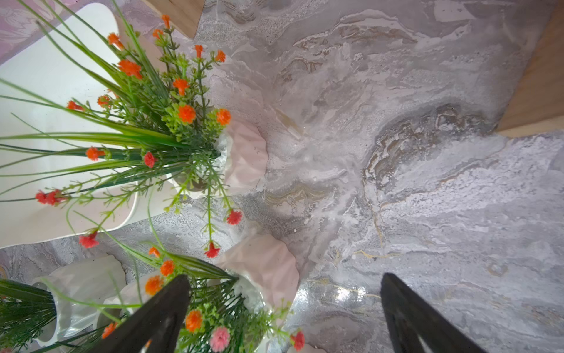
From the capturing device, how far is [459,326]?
7.54 inches

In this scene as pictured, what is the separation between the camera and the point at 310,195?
0.235m

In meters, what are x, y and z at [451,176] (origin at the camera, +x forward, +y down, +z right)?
(0.193, 0.003, 0.165)

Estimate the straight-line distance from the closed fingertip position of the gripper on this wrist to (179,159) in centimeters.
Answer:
12.1

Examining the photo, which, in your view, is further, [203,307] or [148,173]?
[148,173]

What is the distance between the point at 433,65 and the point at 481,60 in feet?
0.127

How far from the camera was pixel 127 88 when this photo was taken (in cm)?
13.2

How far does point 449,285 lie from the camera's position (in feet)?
0.636

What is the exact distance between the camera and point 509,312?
0.590ft

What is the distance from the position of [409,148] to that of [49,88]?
0.583 m

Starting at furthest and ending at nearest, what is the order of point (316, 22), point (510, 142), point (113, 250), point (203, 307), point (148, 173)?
point (113, 250), point (316, 22), point (510, 142), point (148, 173), point (203, 307)

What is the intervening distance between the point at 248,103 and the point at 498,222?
0.286 meters

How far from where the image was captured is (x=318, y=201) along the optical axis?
23.2 centimetres

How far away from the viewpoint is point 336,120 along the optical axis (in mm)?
226

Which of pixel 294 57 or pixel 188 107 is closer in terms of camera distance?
pixel 188 107

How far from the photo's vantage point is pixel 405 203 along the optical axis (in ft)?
0.674

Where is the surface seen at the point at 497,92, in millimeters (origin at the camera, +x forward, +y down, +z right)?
(182, -69, 199)

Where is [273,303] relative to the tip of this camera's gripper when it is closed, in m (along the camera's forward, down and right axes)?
(0.075, 0.054, -0.008)

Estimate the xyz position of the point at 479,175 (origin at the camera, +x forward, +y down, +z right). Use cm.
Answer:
(18.6, 0.2, 18.6)

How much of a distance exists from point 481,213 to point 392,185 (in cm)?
7.8

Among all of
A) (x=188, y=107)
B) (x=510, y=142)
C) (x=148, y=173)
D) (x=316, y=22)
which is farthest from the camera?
(x=316, y=22)

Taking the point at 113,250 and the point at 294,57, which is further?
the point at 113,250

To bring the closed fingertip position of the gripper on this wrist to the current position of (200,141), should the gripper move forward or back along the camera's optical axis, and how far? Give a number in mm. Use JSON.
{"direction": "forward", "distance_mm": 60}

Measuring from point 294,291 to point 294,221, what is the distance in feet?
0.234

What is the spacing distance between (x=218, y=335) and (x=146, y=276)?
0.272 meters

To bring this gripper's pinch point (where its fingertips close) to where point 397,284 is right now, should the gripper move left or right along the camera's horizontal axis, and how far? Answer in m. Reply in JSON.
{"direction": "right", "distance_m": 0.048}

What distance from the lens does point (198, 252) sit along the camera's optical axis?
0.935ft
